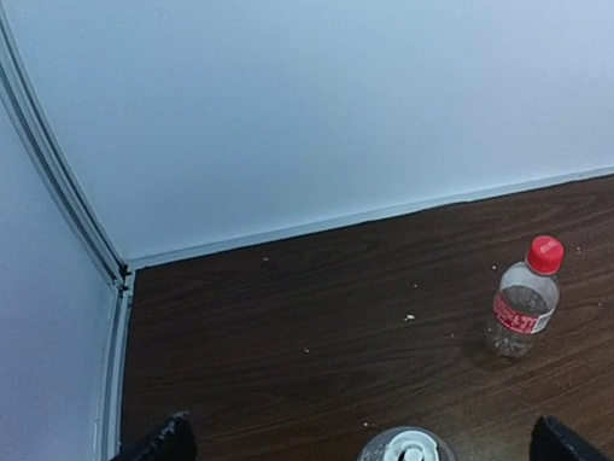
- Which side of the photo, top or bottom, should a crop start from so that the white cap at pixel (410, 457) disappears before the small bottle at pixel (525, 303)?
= bottom
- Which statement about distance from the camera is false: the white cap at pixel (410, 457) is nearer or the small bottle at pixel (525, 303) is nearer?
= the small bottle is nearer
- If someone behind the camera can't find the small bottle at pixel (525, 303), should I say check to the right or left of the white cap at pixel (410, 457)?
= right
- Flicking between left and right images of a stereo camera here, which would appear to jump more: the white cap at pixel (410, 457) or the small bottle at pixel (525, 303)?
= the white cap
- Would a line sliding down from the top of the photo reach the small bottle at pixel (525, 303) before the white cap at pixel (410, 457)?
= yes
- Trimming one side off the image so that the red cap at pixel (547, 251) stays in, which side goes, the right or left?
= left
